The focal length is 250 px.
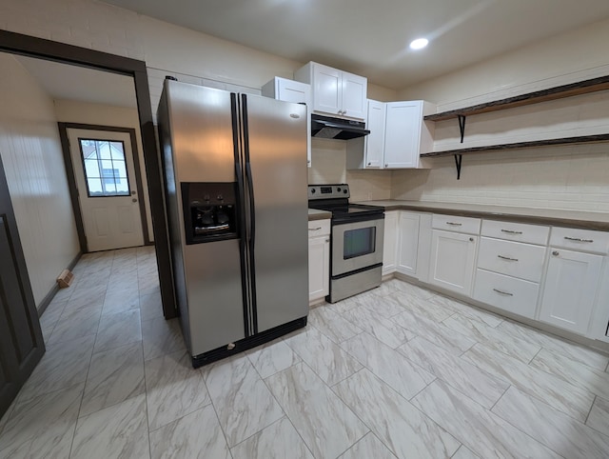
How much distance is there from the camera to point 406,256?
292 cm

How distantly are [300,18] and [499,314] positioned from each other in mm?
3014

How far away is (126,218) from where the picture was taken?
15.5 feet

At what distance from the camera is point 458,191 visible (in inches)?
118

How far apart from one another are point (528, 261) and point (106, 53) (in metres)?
3.57

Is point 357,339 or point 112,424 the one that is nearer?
point 112,424

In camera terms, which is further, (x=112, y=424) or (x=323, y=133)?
(x=323, y=133)

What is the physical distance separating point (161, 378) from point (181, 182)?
1.26 m

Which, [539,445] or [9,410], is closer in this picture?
[539,445]

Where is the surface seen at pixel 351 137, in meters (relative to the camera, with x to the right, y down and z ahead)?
(0.55, -1.08, 2.96)

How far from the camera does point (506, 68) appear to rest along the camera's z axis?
8.24ft

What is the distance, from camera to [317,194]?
2889 mm

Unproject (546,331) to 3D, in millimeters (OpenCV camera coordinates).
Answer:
(1967, 831, 2051)

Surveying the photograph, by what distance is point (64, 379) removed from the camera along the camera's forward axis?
1.62 metres

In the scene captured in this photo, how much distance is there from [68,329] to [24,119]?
2.36m

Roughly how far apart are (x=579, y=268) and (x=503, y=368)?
923 millimetres

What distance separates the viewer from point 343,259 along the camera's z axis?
8.12 feet

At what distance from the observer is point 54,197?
11.1ft

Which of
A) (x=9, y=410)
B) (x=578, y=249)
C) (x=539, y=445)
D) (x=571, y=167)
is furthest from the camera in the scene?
(x=571, y=167)

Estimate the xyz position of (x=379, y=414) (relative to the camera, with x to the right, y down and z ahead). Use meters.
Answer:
(0.40, 0.99, 1.35)

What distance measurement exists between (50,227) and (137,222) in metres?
1.80

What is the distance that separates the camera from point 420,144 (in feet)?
9.68

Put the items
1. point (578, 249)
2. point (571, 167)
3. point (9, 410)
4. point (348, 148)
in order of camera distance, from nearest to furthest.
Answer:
point (9, 410) → point (578, 249) → point (571, 167) → point (348, 148)
